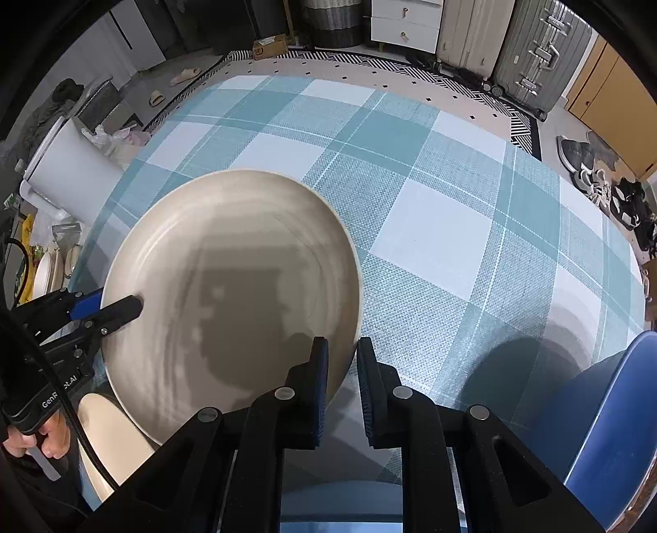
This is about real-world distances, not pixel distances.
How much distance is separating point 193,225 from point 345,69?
4.488ft

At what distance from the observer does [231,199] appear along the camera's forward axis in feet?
0.588

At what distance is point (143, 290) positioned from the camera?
0.170 metres

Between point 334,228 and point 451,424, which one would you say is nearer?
point 451,424

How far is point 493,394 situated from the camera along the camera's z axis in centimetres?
15.2

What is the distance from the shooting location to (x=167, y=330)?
0.169 metres

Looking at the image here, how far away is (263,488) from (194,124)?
1.236 ft

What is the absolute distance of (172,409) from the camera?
143 millimetres

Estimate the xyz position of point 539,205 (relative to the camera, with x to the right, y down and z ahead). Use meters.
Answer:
(0.201, -0.078, 0.187)

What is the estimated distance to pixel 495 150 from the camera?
0.679ft

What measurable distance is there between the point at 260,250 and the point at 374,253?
84mm

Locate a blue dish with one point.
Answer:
(608, 410)

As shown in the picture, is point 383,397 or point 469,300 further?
point 469,300

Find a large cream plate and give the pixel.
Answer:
[234, 287]

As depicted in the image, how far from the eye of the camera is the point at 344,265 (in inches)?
6.34

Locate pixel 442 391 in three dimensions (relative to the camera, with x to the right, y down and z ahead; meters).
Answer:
(0.072, 0.078, 0.158)

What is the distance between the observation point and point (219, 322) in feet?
0.558

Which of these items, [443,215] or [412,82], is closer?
[443,215]

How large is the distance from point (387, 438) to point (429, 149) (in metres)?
0.240

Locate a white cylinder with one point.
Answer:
[70,176]
